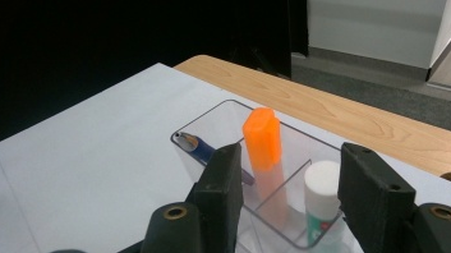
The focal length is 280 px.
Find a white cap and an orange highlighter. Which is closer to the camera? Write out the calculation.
White cap: pixel (322, 203), depth ≈ 14.3 cm
Orange highlighter: pixel (262, 124), depth ≈ 17.1 cm
Depths: 14.3 < 17.1
Answer: white cap
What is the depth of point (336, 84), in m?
1.61
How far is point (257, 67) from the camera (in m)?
1.50
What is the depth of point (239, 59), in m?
1.50
